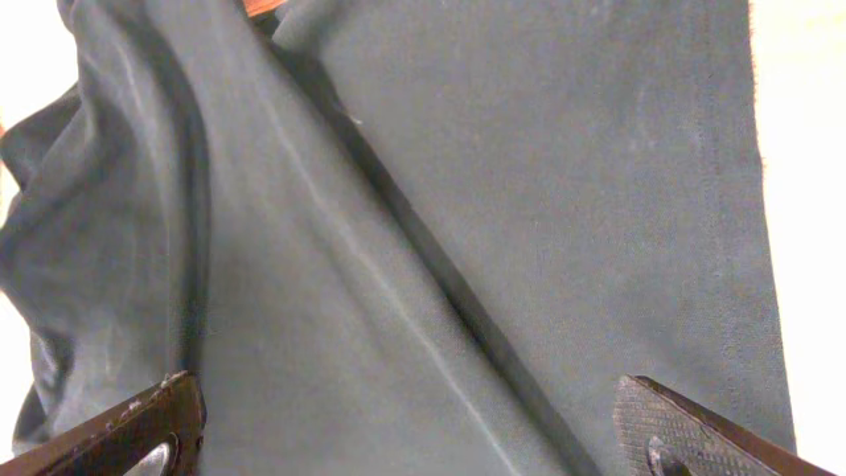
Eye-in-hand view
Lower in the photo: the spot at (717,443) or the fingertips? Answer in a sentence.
The spot at (717,443) is lower in the photo.

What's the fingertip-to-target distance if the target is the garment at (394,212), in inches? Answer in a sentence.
The Euclidean distance from the gripper fingertips to the garment is 5.6 inches.

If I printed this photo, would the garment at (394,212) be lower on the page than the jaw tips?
No.

